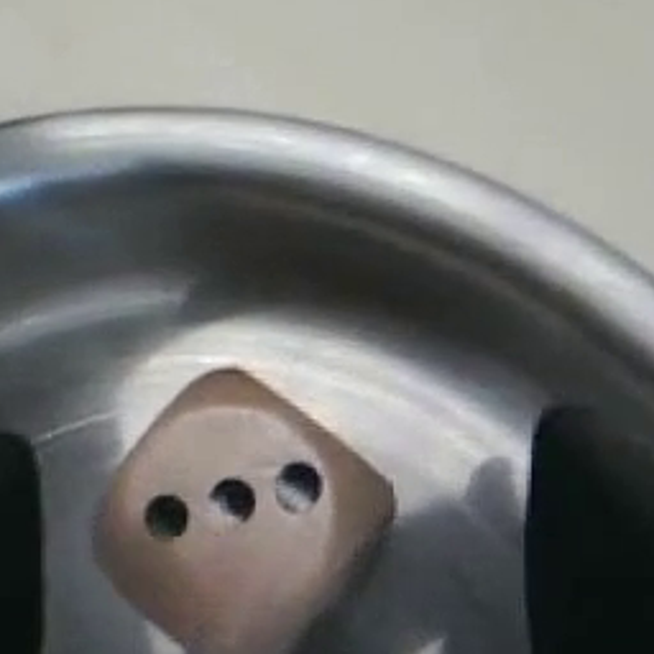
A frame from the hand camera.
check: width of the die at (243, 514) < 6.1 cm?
yes

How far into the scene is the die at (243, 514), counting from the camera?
15.5 cm

